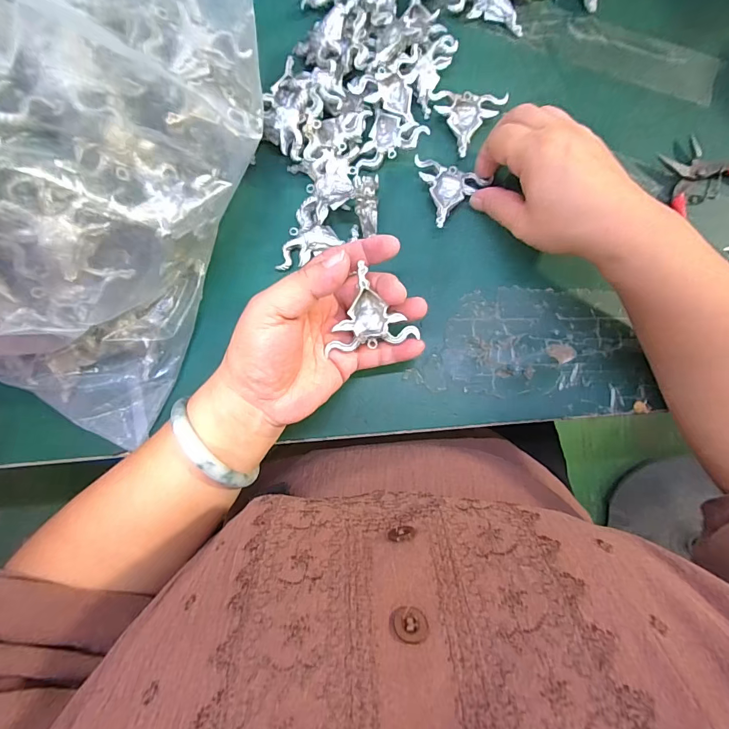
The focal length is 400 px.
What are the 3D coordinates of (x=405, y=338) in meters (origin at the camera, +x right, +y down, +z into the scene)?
(0.027, -0.017, 0.264)

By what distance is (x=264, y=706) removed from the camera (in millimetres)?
129

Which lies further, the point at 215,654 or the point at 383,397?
the point at 383,397

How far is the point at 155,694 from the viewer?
0.139 m

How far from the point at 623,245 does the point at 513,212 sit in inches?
2.84

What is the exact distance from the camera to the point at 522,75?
0.327 m

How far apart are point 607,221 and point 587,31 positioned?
0.214 meters

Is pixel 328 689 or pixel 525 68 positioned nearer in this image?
pixel 328 689

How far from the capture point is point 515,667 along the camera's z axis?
141 millimetres

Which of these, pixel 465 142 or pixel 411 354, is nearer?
pixel 411 354

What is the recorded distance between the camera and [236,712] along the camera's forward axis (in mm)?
128

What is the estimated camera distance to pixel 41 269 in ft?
0.737

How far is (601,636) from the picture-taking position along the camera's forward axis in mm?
145

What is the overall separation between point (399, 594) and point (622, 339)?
0.247 meters

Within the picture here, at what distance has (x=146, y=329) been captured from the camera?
0.285m

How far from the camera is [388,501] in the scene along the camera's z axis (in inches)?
8.65

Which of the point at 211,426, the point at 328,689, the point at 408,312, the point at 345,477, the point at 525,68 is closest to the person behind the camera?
the point at 328,689

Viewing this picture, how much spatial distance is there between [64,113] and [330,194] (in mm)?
151

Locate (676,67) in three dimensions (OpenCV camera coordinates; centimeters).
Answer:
(25.0, -23.8, 32.1)

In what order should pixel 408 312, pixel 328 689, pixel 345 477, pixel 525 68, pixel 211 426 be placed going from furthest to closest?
pixel 525 68 > pixel 345 477 > pixel 408 312 > pixel 211 426 > pixel 328 689

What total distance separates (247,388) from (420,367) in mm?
132

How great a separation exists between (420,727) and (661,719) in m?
0.076

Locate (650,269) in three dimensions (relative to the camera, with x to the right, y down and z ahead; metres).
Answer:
(0.164, -0.055, 0.229)
